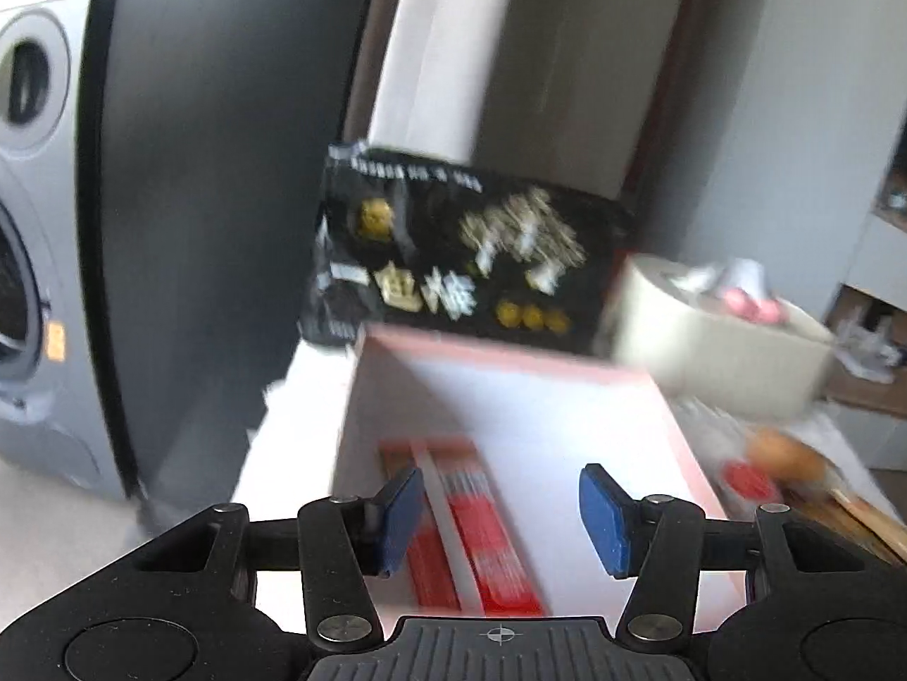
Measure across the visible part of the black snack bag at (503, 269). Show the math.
True size ~ 23.4 cm
Opposite edges: (314, 239), (608, 286)
Size in the image = sqrt((608 - 314)**2 + (286 - 239)**2) = 298 px
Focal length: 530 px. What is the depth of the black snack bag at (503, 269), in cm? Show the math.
Distance = focal length * true size / size in the image = 530 * 23.4 / 298 = 41.6 cm
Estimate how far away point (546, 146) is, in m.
0.793
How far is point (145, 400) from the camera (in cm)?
65.5
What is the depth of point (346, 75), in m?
0.431
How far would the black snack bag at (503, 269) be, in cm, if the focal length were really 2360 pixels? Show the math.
Distance = focal length * true size / size in the image = 2360 * 23.4 / 298 = 185.3 cm
